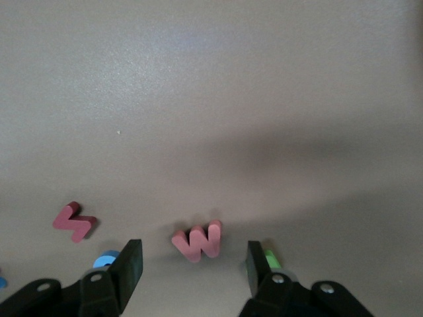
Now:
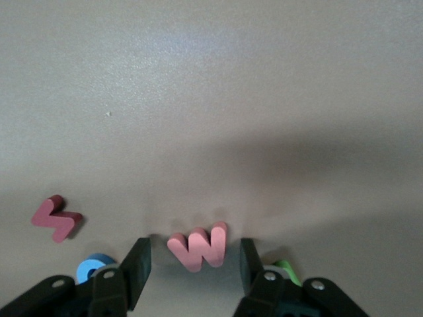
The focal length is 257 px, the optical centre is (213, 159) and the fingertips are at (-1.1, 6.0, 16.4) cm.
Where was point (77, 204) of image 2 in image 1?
[92, 209]
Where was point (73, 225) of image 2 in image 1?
[89, 227]
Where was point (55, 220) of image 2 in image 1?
[74, 224]
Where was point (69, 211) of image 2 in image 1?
[85, 215]
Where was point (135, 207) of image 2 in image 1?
[143, 209]
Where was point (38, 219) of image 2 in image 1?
[58, 223]
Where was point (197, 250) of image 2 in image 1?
[196, 244]
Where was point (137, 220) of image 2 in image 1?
[144, 220]
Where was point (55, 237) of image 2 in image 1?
[73, 238]
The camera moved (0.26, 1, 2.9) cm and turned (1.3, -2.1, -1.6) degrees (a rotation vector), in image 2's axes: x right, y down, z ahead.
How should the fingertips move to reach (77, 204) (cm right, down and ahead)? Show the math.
Same point in image 1: (92, 209)
Lens distortion: small
With the camera's turn undone = (92, 209) rotated by (-1.3, 2.1, 1.6) degrees = (101, 211)
Disparity in x = 101 - 77 = 24 px
Pixels from centre = 101 - 213 = -112 px
Depth = (focal length · move right - pixels from centre · move ahead) / disparity = (257 · 0.26 - (-112) · 2.9) / 24 = (66.82 - (-324.8)) / 24 = 391.62 / 24 = 16.3 cm
Right of the camera = (x - centre x) · depth / focal length = (77 - 213) · 16.3 / 257 = -8.6 cm
Down from the camera = (y - centre y) · depth / focal length = (204 - 159) · 16.3 / 257 = 2.9 cm
From the fingertips = (right, down, depth) - fingertips = (-8.6, 2.9, 16.3) - (-1.1, 6.0, 16.4) = (-7.5, -3.1, -0.1) cm
Is that point where the fingertips would close? no
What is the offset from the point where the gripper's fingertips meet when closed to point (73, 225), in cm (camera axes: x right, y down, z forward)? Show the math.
Same point in image 1: (89, 227)
Lens distortion: small
With the camera's turn undone = (89, 227) rotated by (-1.3, 2.1, 1.6) degrees = (98, 229)
Disparity in x = 98 - 73 = 25 px
Pixels from centre = 98 - 213 = -115 px
Depth = (focal length · move right - pixels from centre · move ahead) / disparity = (257 · 0.26 - (-115) · 2.9) / 25 = (66.82 - (-333.5)) / 25 = 400.32 / 25 = 16.0 cm
Right of the camera = (x - centre x) · depth / focal length = (73 - 213) · 16.0 / 257 = -8.7 cm
Down from the camera = (y - centre y) · depth / focal length = (225 - 159) · 16.0 / 257 = 4.1 cm
From the fingertips = (right, down, depth) - fingertips = (-8.7, 4.1, 16.0) - (-1.1, 6.0, 16.4) = (-7.6, -1.9, -0.4) cm
Is that point where the fingertips would close? no
